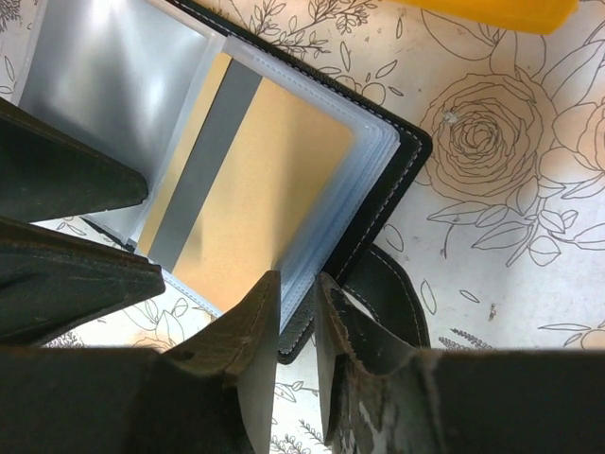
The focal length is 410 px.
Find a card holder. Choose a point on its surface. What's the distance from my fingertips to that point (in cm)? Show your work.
Where the fingertips would meet: pixel (296, 282), depth ≈ 14.9 cm
Card holder: pixel (229, 217), depth ≈ 15.2 cm
Forward = object depth − fingertip depth = 15.2 − 14.9 = 0.3 cm
Right of the fingertips ≈ -2.5 cm
Down from the fingertips ≈ -2.4 cm
Straight-line distance = √(forward² + right² + down²) = √(0.3² + (-2.5)² + (-2.4)²) = 3.5 cm
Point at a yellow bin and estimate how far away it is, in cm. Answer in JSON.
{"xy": [521, 21], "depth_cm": 9.7}
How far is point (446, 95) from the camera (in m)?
0.13
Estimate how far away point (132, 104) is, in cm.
16.3
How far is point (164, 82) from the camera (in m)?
0.16
